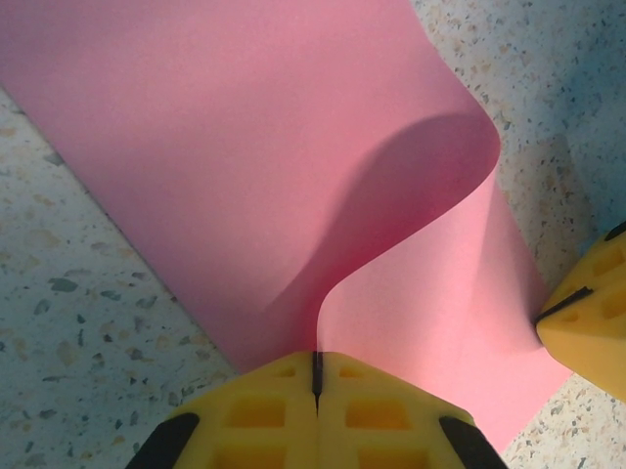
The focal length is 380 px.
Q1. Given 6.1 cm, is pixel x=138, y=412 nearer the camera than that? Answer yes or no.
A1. No.

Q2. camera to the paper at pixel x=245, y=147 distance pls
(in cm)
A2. ~9.1 cm.

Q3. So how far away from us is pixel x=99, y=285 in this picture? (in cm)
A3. ~8.2 cm.

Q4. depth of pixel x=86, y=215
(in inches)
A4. ~3.2 in.

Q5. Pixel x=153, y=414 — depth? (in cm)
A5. ~8.8 cm.

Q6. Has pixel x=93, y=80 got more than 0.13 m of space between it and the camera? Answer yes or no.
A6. No.

